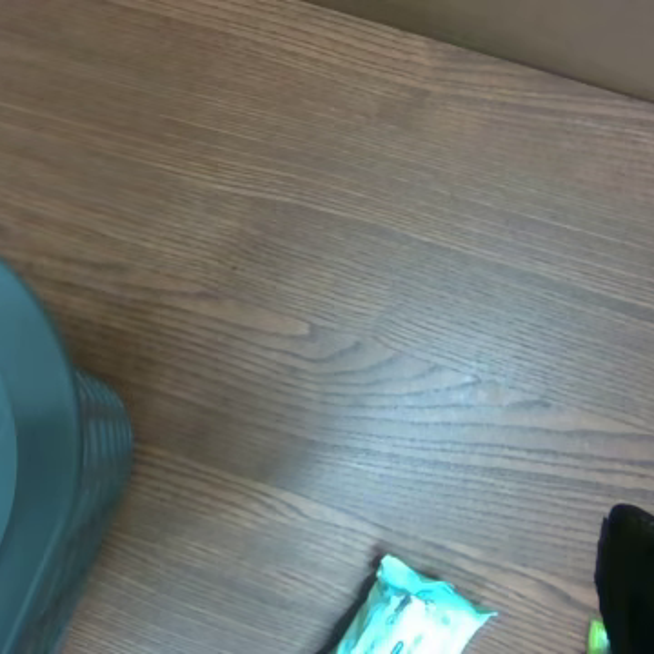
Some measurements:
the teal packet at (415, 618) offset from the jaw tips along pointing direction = 19.2 centimeters
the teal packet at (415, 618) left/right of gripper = Right
